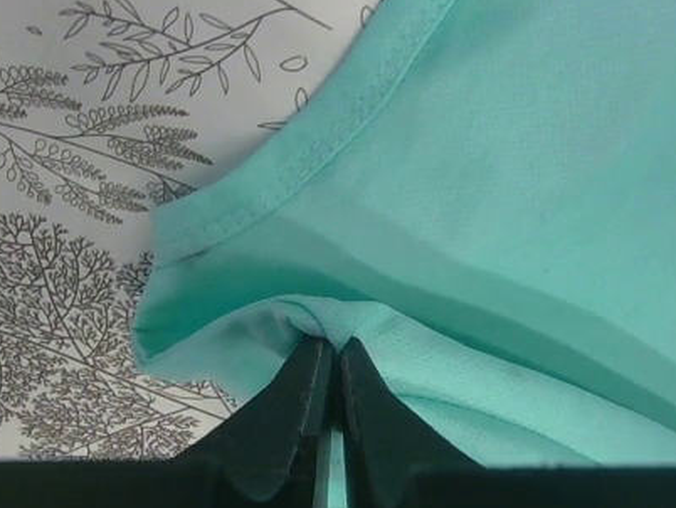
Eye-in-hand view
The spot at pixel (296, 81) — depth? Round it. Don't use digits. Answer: sixteen centimetres
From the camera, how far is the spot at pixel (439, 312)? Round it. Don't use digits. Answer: twenty centimetres
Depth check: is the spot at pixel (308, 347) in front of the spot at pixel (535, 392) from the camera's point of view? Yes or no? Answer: yes
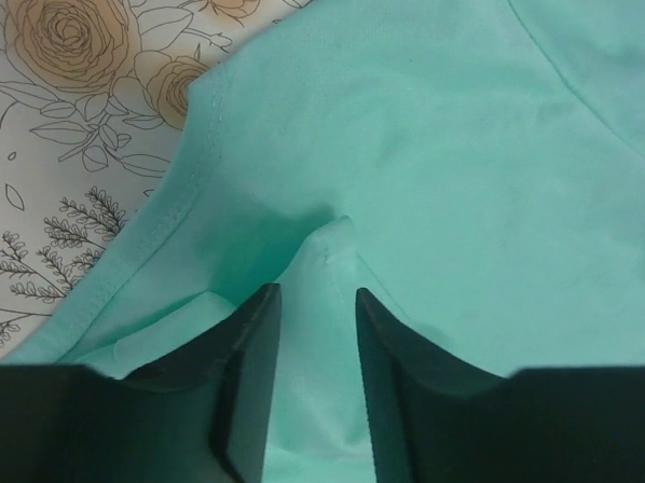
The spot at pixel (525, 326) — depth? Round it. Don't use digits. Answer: twenty-five centimetres
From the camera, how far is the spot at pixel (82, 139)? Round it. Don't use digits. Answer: fifteen centimetres
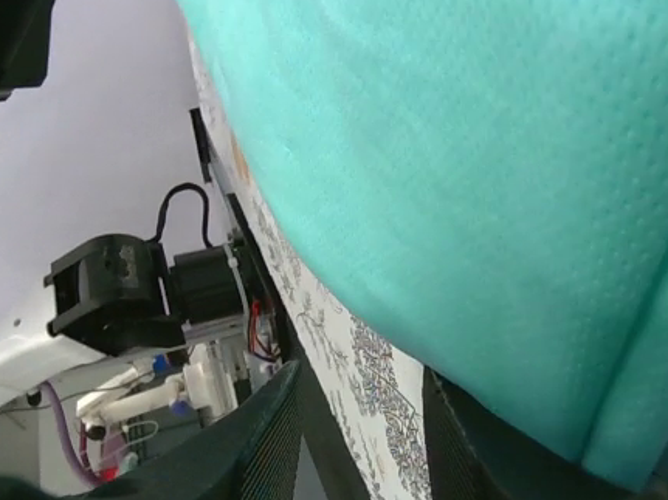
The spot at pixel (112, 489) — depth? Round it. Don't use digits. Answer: seven centimetres
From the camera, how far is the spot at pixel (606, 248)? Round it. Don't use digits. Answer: seven centimetres
